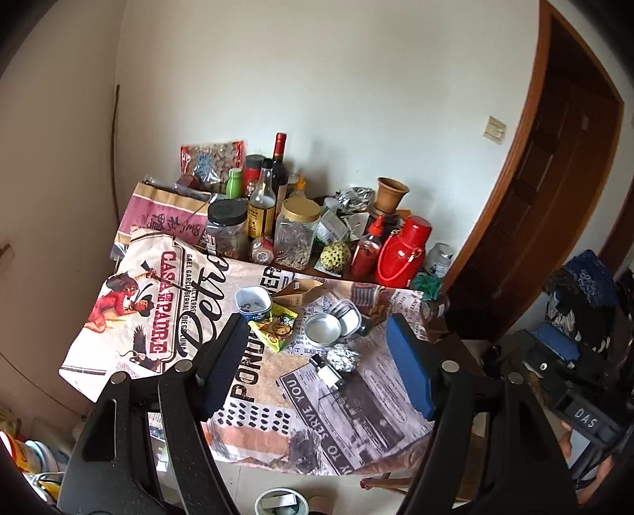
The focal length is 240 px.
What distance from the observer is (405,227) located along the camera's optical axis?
514 mm

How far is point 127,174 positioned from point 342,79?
2.858 feet

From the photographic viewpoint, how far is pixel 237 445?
0.881 ft

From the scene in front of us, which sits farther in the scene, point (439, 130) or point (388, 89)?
point (439, 130)

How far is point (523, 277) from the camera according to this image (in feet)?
3.861

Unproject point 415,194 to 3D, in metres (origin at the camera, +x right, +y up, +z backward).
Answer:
(0.347, 0.214, -0.787)

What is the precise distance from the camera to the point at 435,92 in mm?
556

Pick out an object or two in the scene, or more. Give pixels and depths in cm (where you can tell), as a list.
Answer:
- blue-white yogurt cup (253, 303): 46.0 cm
- white bin (279, 502)
- crumpled foil ball (342, 356): 39.3 cm
- clay pot (390, 195): 55.2 cm
- yellow-green snack wrapper (275, 326): 44.5 cm
- small white bottle (328, 371): 37.9 cm

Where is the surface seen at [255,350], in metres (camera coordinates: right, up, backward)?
(-0.112, -0.172, -0.411)

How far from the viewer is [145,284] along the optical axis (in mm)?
438

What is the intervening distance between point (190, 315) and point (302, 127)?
0.594m

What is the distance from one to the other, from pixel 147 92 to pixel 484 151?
1.194m

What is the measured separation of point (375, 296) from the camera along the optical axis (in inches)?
22.68

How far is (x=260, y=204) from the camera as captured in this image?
1.898ft

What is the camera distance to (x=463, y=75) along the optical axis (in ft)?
1.630

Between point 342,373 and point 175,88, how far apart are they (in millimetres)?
921

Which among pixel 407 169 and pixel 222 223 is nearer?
pixel 222 223
